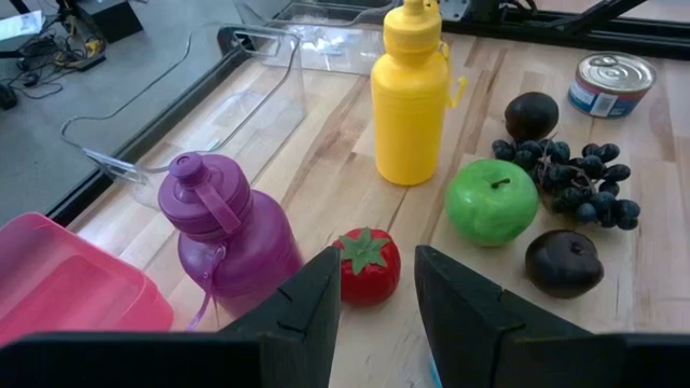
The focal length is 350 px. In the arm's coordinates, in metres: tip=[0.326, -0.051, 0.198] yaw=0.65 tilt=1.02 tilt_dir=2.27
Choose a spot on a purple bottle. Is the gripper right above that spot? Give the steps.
Purple bottle: at (230, 231)
Spot straight below the gripper: below the image
Gap right in the image ≈ -0.075 m
Gap up in the image ≈ 0.045 m
Image right, in the arm's axes = (cos(yaw), sin(yaw)) = (cos(0.65), sin(0.65)) = (0.796, 0.605)
Image up, in the arm's axes = (-sin(yaw), cos(yaw)) = (-0.605, 0.796)
Move = gap right * image right + gap up * image up = -0.075 * (0.796, 0.605) + 0.045 * (-0.605, 0.796) = (-0.087, -0.010) m
New position = tip + move = (0.326, -0.051) + (-0.087, -0.010) = (0.239, -0.061) m
Length of the move = sqrt((-0.087)^2 + (-0.010)^2) = 0.088 m
Lined up (within 0.02 m)? 0.088 >= 0.02, so no
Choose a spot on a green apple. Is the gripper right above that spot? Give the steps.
Green apple: at (491, 202)
Spot straight below the gripper: below the image
Gap right in the image ≈ 0.101 m
Gap up in the image ≈ 0.131 m
Image right, in the arm's axes = (cos(yaw), sin(yaw)) = (cos(0.65), sin(0.65)) = (0.796, 0.605)
Image up, in the arm's axes = (-sin(yaw), cos(yaw)) = (-0.605, 0.796)
Move = gap right * image right + gap up * image up = 0.101 * (0.796, 0.605) + 0.131 * (-0.605, 0.796) = (0.001, 0.165) m
New position = tip + move = (0.326, -0.051) + (0.001, 0.165) = (0.327, 0.114) m
Length of the move = sqrt(0.001^2 + 0.165^2) = 0.165 m
Lined up (within 0.02 m)? 0.165 >= 0.02, so no
